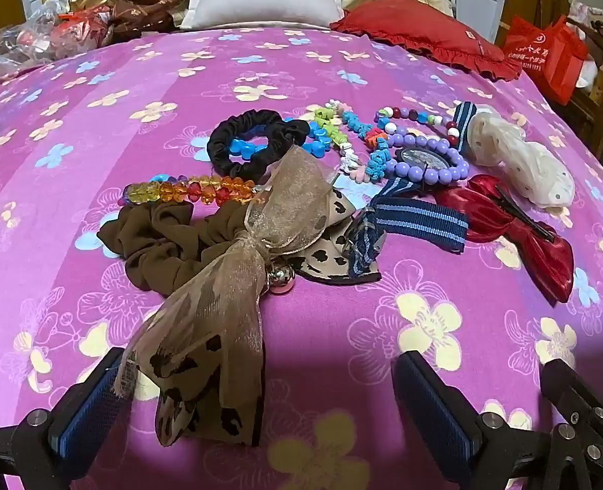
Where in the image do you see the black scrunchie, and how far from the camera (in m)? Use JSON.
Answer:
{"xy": [248, 141], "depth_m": 0.204}

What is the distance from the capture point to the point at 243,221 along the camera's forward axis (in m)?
0.12

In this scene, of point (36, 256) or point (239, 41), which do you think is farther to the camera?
point (239, 41)

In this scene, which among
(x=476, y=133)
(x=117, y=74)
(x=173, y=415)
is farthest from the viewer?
(x=117, y=74)

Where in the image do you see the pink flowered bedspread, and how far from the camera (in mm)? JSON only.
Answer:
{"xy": [16, 203], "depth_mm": 153}

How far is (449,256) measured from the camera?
15.6 cm

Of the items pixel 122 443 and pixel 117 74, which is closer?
pixel 122 443

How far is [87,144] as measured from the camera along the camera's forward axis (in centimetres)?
19.9

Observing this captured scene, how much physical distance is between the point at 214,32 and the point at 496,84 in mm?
527

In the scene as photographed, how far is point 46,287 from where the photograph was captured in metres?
0.12

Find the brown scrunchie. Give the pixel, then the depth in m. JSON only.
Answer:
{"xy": [158, 242], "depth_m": 0.120}

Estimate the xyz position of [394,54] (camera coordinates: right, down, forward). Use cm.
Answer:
(16.0, -31.1, 42.3)

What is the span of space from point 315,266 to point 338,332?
0.03 meters

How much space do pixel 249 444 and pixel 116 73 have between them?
17.23 inches

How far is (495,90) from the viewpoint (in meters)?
0.39

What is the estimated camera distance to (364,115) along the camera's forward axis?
0.814 ft

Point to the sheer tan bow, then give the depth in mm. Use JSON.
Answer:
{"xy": [218, 304], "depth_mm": 86}

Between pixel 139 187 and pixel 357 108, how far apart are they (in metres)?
0.20

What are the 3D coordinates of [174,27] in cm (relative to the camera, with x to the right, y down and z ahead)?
(-30.7, -58.3, 61.9)

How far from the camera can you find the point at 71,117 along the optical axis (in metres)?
0.23

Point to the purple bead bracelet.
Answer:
(430, 162)

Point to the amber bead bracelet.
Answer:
[188,190]

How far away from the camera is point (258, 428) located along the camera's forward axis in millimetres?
92
